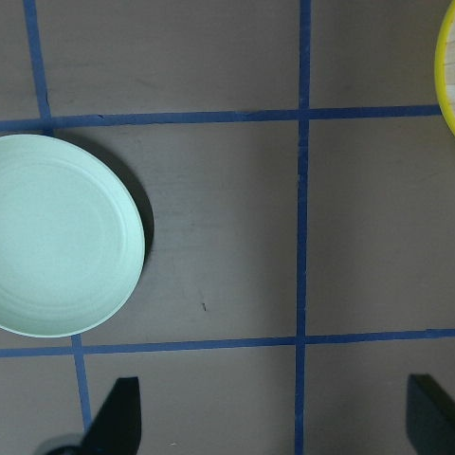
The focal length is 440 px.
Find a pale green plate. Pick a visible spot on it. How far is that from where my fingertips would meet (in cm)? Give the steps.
Where the fingertips would meet: at (270, 386), depth ≈ 16.0 cm
Pale green plate: at (37, 231), depth ≈ 43.0 cm
Ahead = object depth - fingertip depth = 43.0 - 16.0 = 27.0 cm
Right of the fingertips ≈ -20.9 cm
Down from the fingertips ≈ -5.4 cm
Straight-line distance = sqrt(ahead^2 + right^2 + down^2) = sqrt(27.0^2 + (-20.9)^2 + (-5.4)^2) = 34.6 cm
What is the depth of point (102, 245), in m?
0.436
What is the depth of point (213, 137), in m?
0.417
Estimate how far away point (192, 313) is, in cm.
46.3
